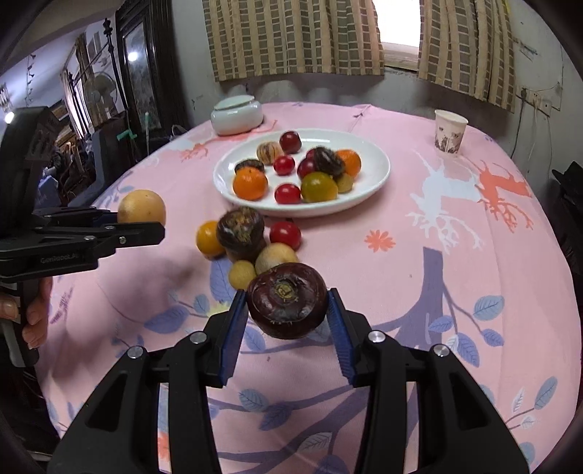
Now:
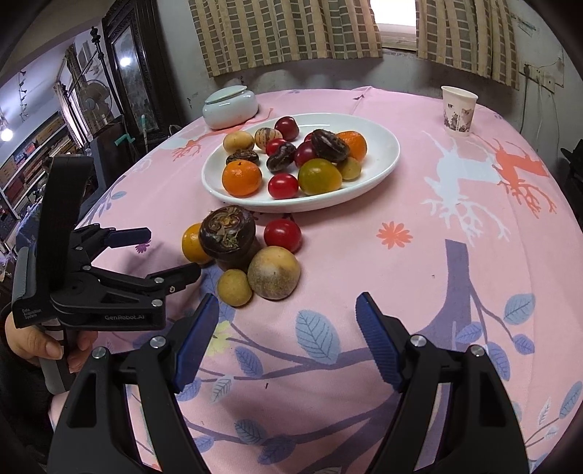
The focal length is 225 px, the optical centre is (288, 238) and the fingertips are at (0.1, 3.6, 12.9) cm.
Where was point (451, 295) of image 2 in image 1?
[425, 292]
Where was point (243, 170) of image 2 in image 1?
[253, 177]
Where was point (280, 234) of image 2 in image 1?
[283, 234]
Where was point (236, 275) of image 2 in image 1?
[246, 265]
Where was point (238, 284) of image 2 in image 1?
[247, 272]
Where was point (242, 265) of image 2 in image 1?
[250, 258]
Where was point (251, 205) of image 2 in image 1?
[258, 208]
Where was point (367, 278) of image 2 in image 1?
[354, 274]
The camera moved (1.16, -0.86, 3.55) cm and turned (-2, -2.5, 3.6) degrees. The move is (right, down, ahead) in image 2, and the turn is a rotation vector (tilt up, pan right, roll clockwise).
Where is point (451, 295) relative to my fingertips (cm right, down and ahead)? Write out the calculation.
Match in image 1: (425, 292)
Lens distortion: too large to triangulate
Estimated depth ≈ 13.6 cm
Right of the camera ≈ 12.6 cm
Down from the camera ≈ 4.4 cm
Offset = (right, down, depth) - fingertips = (12.6, 4.4, 13.6) - (0.1, 3.6, 12.9) = (12.5, 0.8, 0.7) cm
Is that point where the fingertips would close? no
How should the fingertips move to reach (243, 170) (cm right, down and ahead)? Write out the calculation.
Match in image 1: (253, 177)
Lens distortion: small
Without the rotation = (253, 177) rotated by (2, 2.5, -3.6) degrees = (259, 171)
Shift in x = 259 - 243 = 16 px
Pixels from centre = 259 - 288 = -29 px
Depth = (focal length × move right - pixels from centre × move ahead) / shift = (225 × 1.16 - (-29) × 3.55) / 16 = (261 - (-102.95)) / 16 = 363.95 / 16 = 22.7 cm
Right of the camera ≈ -4.8 cm
Down from the camera ≈ -7.2 cm
Offset = (right, down, depth) - fingertips = (-4.8, -7.2, 22.7) - (0.1, 3.6, 12.9) = (-4.9, -10.8, 9.8) cm
Is that point where the fingertips would close? no
